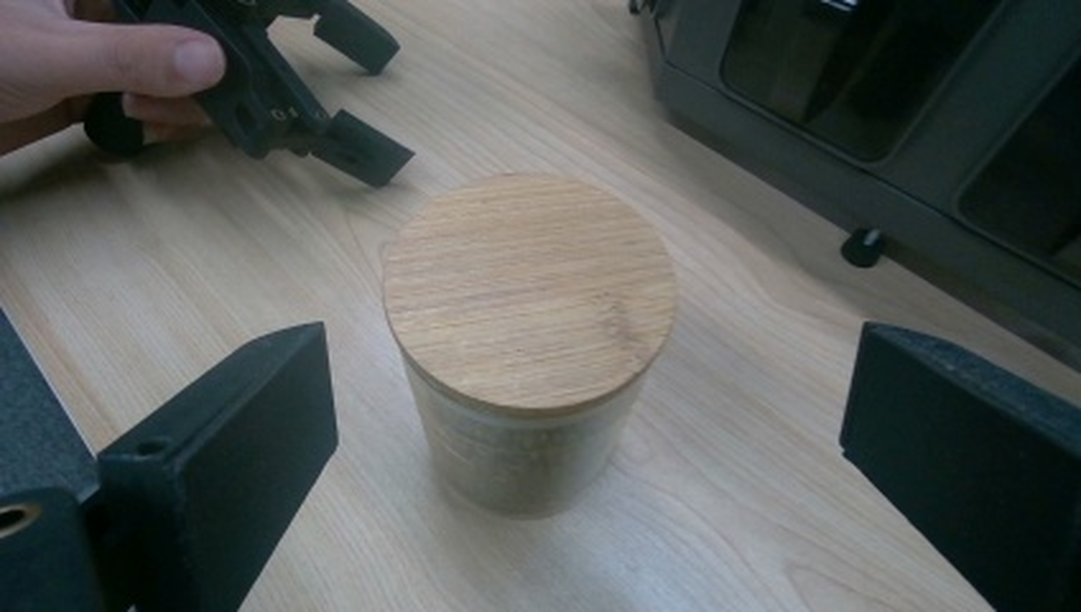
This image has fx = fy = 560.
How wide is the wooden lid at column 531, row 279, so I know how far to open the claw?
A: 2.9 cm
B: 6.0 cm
B
